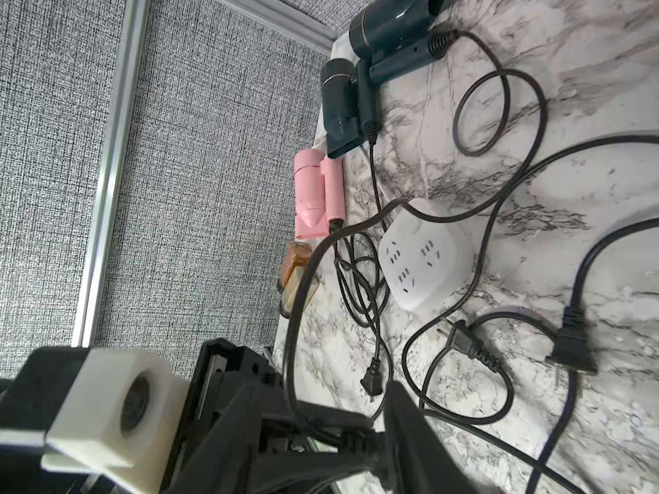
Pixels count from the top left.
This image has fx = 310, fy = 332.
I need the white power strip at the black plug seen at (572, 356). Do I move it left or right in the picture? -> right
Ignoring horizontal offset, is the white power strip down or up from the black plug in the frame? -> up
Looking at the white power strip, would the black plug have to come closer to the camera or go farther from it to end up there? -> farther
